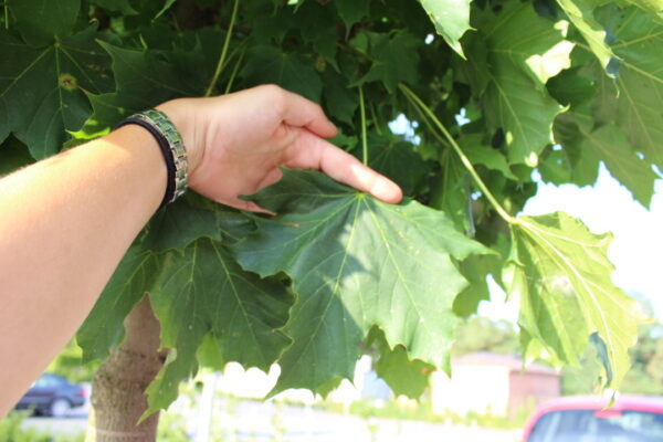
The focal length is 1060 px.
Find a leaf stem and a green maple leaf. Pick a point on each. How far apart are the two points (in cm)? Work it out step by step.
Leaf stem: pixel (459, 153), depth ≈ 79.1 cm
Green maple leaf: pixel (356, 274), depth ≈ 71.6 cm
Difference across the image ≈ 11.7 cm
Depth difference = 79.1 - 71.6 = 7.5 cm
Total distance = sqrt(difference across the image^2 + depth difference^2) = sqrt(11.7^2 + 7.5^2) = 13.9 cm
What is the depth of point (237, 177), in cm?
77.1
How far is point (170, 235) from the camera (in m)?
0.73
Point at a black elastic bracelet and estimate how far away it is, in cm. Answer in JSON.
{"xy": [164, 153], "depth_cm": 68.2}
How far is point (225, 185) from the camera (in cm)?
76.9
